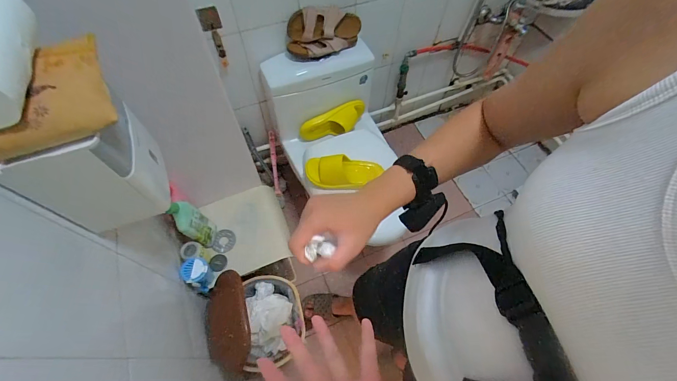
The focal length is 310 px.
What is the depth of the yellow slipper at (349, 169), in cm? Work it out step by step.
Edge pixels: (304, 171), (383, 171)
Physical size parallel to the image plane ≈ 27.3 cm
Size in pixels = 383 − 304 = 79 px
Distance from the camera = focal length × physical size ÷ size in pixels = 310 × 27.3 ÷ 79 = 107.1 cm
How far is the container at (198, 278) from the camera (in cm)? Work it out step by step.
Edge pixels: (199, 257), (199, 293)
Physical size parallel to the image plane ≈ 10.7 cm
Size in pixels = 293 − 257 = 36 px
Distance from the camera = focal length × physical size ÷ size in pixels = 310 × 10.7 ÷ 36 = 92.1 cm
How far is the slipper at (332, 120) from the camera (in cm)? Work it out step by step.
Edge pixels: (299, 136), (365, 107)
Physical size parallel to the image plane ≈ 27.6 cm
Size in pixels = √((365 − 299)² + (136 − 107)²) = 72 px
Distance from the camera = focal length × physical size ÷ size in pixels = 310 × 27.6 ÷ 72 = 118.8 cm
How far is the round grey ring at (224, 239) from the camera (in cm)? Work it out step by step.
Edge pixels: (213, 241), (236, 241)
Physical size parallel to the image plane ≈ 7.8 cm
Size in pixels = 236 − 213 = 23 px
Distance from the camera = focal length × physical size ÷ size in pixels = 310 × 7.8 ÷ 23 = 105.1 cm
